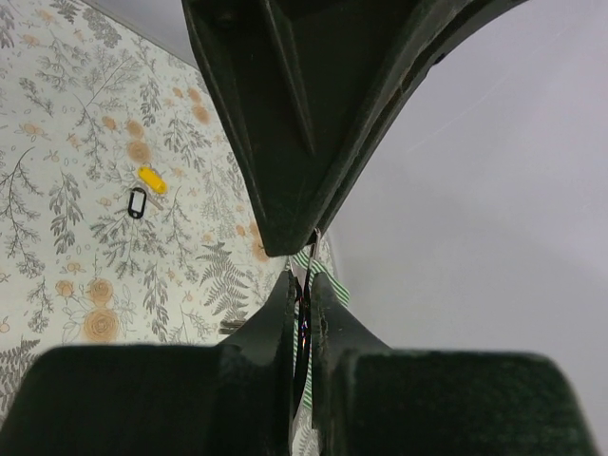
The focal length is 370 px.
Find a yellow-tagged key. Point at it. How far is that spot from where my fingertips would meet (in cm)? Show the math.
Where the fingertips would meet: pixel (305, 278), depth ≈ 14.9 cm
Yellow-tagged key: pixel (148, 176), depth ≈ 54.6 cm
Ahead = object depth − fingertip depth = 54.6 − 14.9 = 39.7 cm
Right of the fingertips ≈ -23.3 cm
Down from the fingertips ≈ -10.1 cm
Distance = √(ahead² + right² + down²) = √(39.7² + (-23.3)² + (-10.1)²) = 47.1 cm
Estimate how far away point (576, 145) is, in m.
0.631
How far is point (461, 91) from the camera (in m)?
0.774
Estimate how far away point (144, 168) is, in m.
0.546
